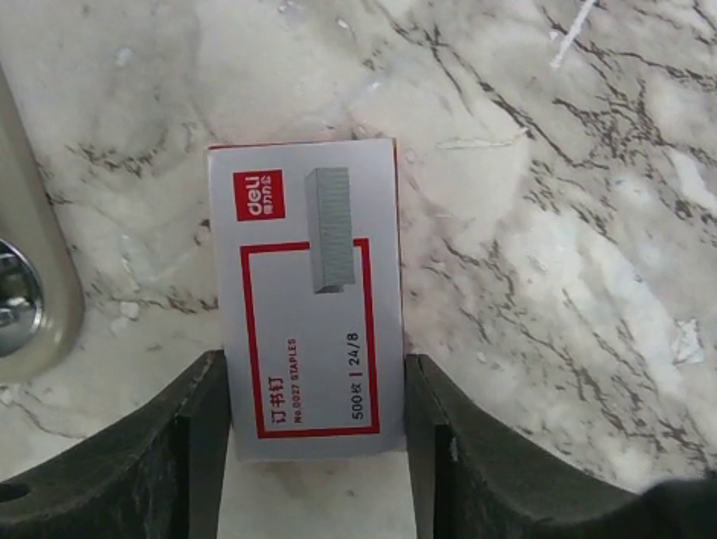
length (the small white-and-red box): 7 cm
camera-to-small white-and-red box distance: 14 cm
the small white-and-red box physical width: 4 cm
